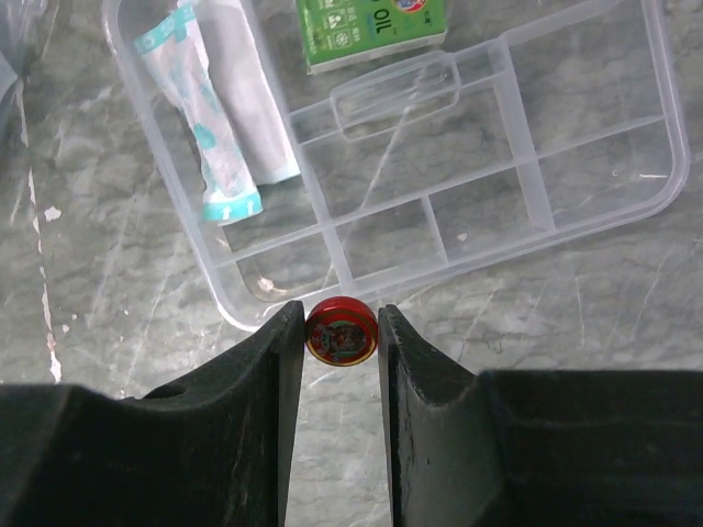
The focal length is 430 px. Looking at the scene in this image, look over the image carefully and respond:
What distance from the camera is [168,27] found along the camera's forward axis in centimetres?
17.6

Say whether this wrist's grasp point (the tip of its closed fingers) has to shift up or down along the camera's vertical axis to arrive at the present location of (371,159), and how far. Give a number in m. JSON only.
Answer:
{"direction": "up", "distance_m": 0.063}

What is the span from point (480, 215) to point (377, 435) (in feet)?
0.411

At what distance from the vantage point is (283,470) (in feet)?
0.294

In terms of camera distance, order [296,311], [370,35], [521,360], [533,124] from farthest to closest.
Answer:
[521,360] → [533,124] → [370,35] → [296,311]

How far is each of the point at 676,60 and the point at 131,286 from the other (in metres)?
0.273

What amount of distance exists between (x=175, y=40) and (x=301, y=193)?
81 mm

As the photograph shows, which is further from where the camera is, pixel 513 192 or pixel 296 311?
pixel 513 192

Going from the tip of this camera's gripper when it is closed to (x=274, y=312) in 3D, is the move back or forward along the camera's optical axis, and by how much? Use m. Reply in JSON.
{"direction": "forward", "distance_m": 0.066}

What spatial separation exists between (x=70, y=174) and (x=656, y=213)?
0.278m

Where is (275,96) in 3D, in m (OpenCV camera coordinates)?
(-0.038, -0.073, 0.191)

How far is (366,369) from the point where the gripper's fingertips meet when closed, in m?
0.081

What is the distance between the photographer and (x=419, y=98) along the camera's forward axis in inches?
7.57

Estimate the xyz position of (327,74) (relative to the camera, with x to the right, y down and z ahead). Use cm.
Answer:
(-1.4, -8.3, 19.2)

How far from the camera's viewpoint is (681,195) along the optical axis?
0.639 ft

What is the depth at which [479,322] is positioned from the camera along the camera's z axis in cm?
21.2

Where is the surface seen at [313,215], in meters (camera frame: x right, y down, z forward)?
(-0.022, -0.021, 0.205)

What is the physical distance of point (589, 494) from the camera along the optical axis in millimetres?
29

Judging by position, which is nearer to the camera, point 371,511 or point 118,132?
point 118,132

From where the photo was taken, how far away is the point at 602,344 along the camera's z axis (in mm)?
211

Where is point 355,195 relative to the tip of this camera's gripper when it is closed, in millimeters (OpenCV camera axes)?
(1, -47, 53)

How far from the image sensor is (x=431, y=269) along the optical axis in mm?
208

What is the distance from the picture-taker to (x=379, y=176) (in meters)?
0.200

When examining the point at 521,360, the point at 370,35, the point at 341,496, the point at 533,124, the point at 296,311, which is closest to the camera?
the point at 296,311

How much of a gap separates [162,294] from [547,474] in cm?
22.0

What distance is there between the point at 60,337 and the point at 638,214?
0.295 m

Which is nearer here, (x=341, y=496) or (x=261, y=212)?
(x=261, y=212)
